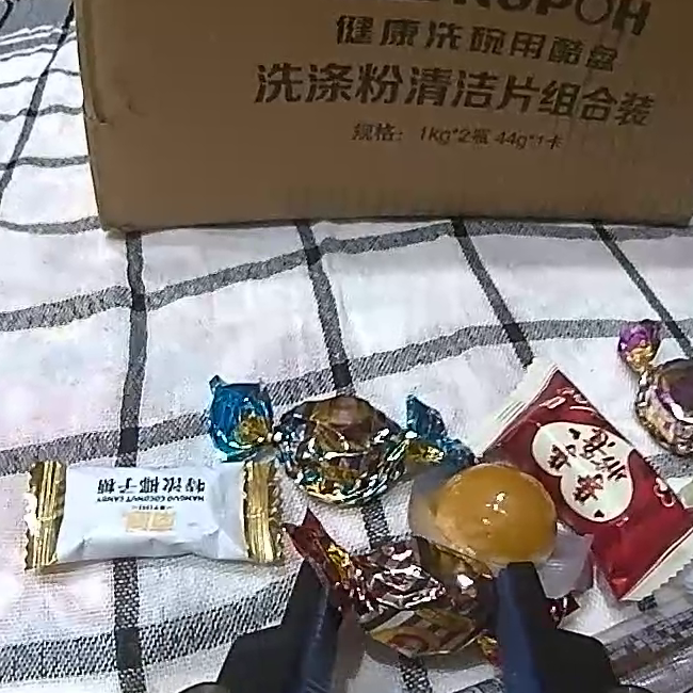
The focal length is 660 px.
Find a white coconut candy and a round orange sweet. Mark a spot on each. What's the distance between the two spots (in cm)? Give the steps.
White coconut candy: at (154, 515), depth ≈ 12.9 cm
Round orange sweet: at (493, 515), depth ≈ 13.7 cm
Gap across the image ≈ 7.1 cm
Depth gap = 13.7 − 12.9 = 0.8 cm
Distance = √(gap across the image² + depth gap²) = √(7.1² + 0.8²) = 7.1 cm
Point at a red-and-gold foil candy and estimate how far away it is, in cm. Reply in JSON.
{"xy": [415, 596], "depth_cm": 11.5}
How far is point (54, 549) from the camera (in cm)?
12.4
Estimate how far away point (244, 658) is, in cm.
9.0
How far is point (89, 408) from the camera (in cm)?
15.4
